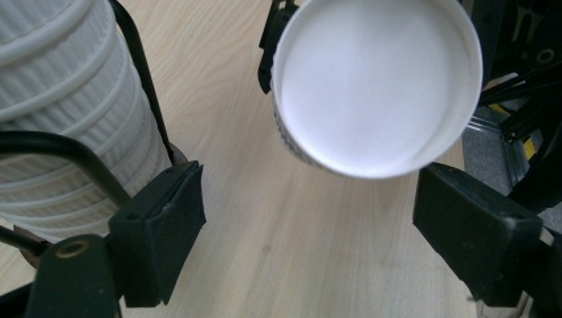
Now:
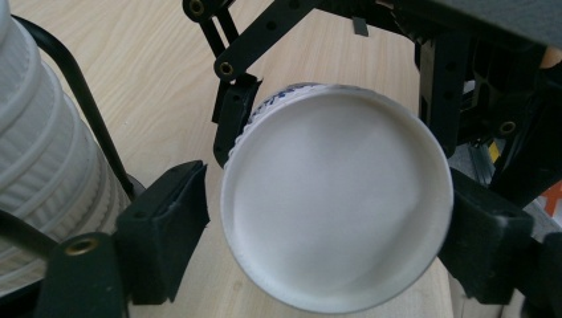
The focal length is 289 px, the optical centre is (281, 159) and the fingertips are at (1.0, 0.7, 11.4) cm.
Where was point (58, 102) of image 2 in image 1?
[125, 68]
